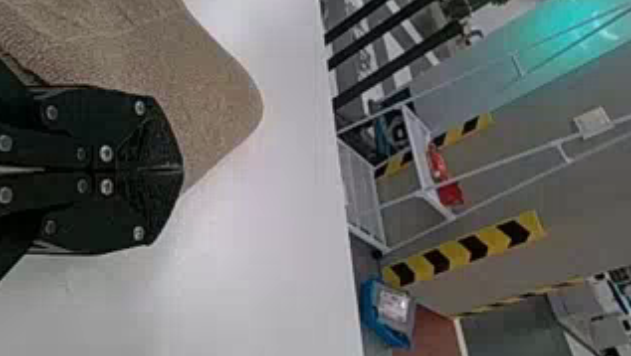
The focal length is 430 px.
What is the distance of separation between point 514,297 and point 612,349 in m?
6.491

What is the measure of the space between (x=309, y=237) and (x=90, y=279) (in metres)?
0.196

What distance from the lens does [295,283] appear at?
0.343m

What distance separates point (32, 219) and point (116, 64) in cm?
12.8

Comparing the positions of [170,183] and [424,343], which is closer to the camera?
[170,183]

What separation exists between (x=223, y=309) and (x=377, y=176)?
2.274 metres

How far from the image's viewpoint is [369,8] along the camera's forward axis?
200.6 centimetres

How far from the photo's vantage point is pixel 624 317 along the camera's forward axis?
6.974 m

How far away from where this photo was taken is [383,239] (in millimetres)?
2224

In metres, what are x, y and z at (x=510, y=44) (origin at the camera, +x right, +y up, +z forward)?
(1.064, 0.728, 2.302)

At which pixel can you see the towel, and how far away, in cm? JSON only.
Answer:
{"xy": [206, 88], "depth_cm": 30.0}

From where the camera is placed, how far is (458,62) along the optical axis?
8.189 feet

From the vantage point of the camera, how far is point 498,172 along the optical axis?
2026 mm

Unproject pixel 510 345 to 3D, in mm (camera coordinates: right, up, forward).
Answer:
(1630, -1397, 3582)

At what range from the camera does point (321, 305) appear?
0.355 meters

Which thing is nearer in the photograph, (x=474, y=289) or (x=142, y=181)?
(x=142, y=181)

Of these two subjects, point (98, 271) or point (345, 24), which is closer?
point (98, 271)

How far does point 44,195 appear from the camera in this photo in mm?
134
